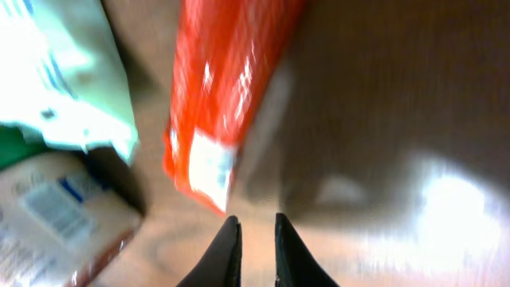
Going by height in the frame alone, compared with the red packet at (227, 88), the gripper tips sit lower.
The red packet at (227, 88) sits 6.6 cm from the camera.
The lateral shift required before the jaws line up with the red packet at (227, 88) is 0.6 cm to the left.
